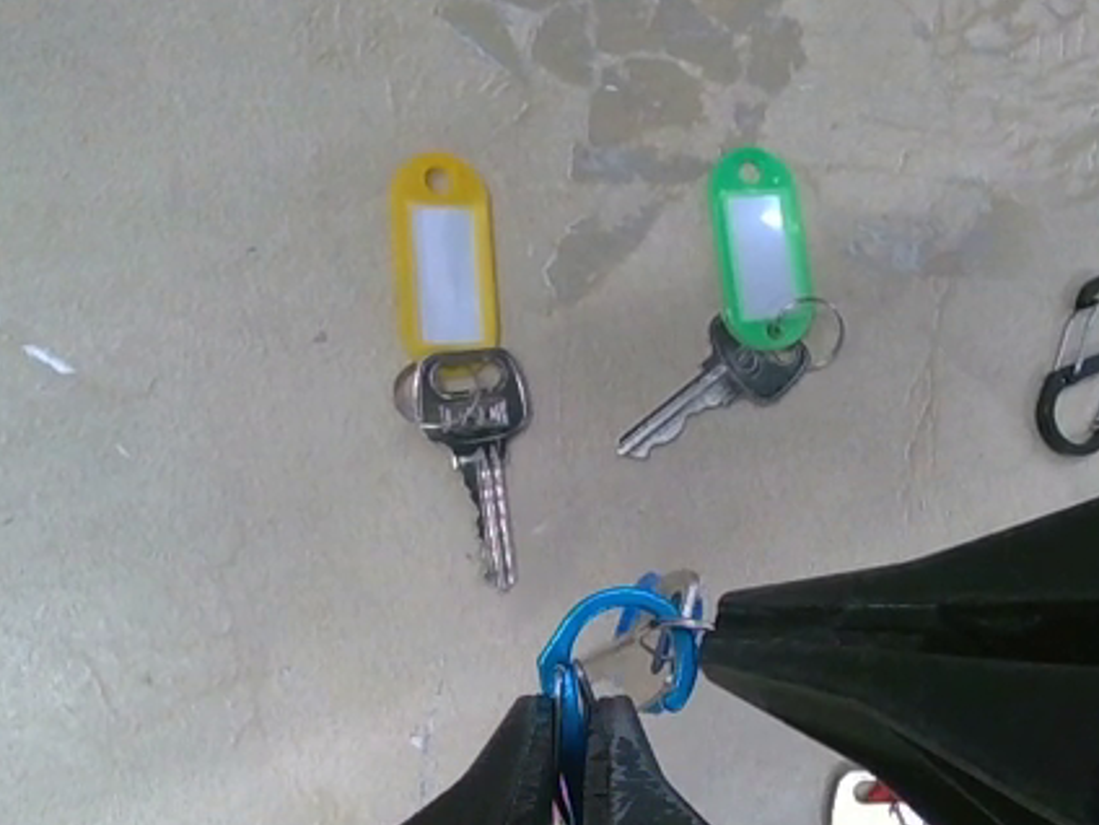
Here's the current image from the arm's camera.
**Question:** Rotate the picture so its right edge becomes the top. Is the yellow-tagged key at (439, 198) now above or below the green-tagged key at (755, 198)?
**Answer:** below

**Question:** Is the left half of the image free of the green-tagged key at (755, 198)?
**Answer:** yes

